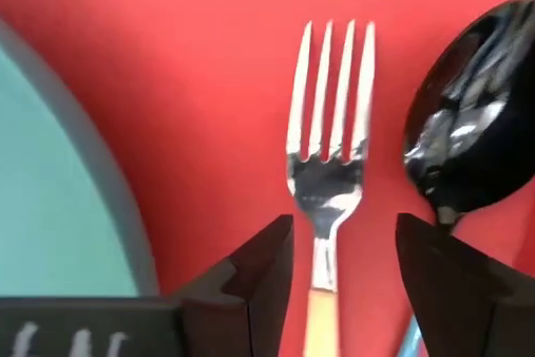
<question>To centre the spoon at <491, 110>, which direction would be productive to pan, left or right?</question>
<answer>right</answer>
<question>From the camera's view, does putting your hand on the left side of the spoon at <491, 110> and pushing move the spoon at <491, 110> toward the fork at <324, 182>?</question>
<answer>no</answer>
